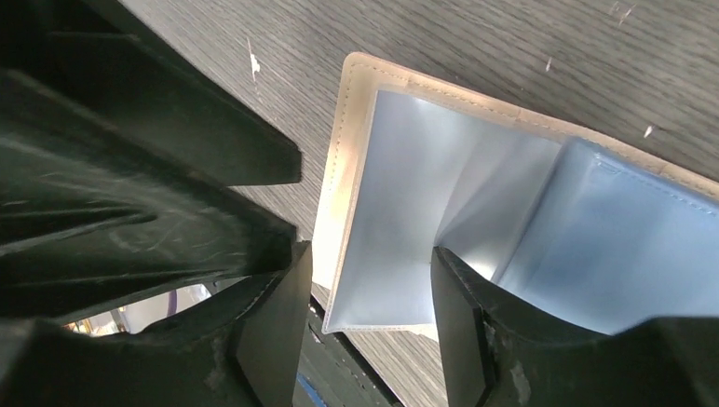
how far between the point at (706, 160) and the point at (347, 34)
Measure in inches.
Around 5.4 inches.
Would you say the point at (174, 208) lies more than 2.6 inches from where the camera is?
yes
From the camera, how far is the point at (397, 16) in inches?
The camera is 6.2 inches from the point at (397, 16).
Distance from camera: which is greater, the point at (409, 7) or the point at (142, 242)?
The point at (409, 7) is the more distant one.
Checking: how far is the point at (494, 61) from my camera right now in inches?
Estimated at 5.3 inches.
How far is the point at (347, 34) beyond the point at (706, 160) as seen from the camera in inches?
Estimated 3.1 inches.
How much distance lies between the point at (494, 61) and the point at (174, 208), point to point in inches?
Best guess: 4.3 inches.
